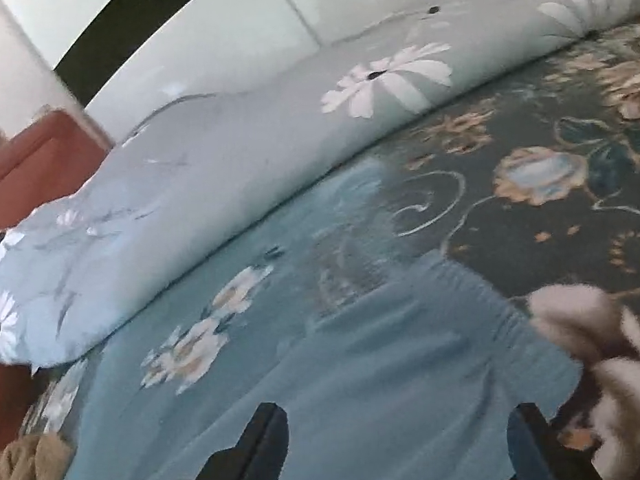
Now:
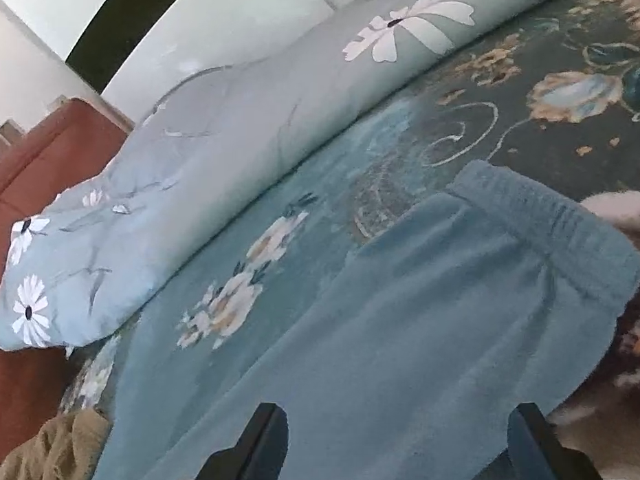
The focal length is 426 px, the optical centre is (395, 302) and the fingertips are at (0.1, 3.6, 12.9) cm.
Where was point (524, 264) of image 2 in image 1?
[467, 363]
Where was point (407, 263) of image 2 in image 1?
[360, 345]
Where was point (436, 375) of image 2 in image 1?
[378, 461]
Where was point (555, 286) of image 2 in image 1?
[494, 389]
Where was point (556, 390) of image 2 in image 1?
out of view
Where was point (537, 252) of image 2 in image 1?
[480, 354]
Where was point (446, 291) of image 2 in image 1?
[394, 378]
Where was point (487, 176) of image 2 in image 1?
[441, 270]
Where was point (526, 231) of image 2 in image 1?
[471, 331]
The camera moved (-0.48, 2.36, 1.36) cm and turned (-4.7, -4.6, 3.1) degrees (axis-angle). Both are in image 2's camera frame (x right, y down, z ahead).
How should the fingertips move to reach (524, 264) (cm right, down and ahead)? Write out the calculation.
In image 1: (467, 363)
Lens distortion: small
Corrected for the turn = (467, 363) rotated by (4.7, 4.6, -3.1) degrees = (504, 323)
Parallax in y = 323 − 264 = 59 px
Pixels from centre = 323 − 302 = 21 px
Depth = (focal length × move down − pixels from centre × move ahead) / parallax = (426 × 2.36 − 21 × 1.36) / 59 = (1005.36 − 28.56) / 59 = 976.8 / 59 = 16.6 cm
Right of the camera ≈ 5.2 cm
Down from the camera ≈ -1.6 cm
From the fingertips = (right, down, depth) − fingertips = (5.2, -1.6, 16.6) − (0.1, 3.6, 12.9) = (5.1, -5.2, 3.7) cm
Would the fingertips close on that exact spot? no
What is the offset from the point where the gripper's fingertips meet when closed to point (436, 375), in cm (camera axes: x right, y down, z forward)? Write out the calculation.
In image 1: (378, 461)
Lens distortion: too large to triangulate
Estimated depth ≈ 16.0 cm
Right of the camera = (x − centre x) × depth / focal length = (436 − 395) × 16.0 / 426 = 1.5 cm
Down from the camera = (y − centre y) × depth / focal length = (375 − 302) × 16.0 / 426 = 2.7 cm
From the fingertips = (right, down, depth) − fingertips = (1.5, 2.7, 16.0) − (0.1, 3.6, 12.9) = (1.4, -0.9, 3.1) cm
Would the fingertips close on that exact spot? no
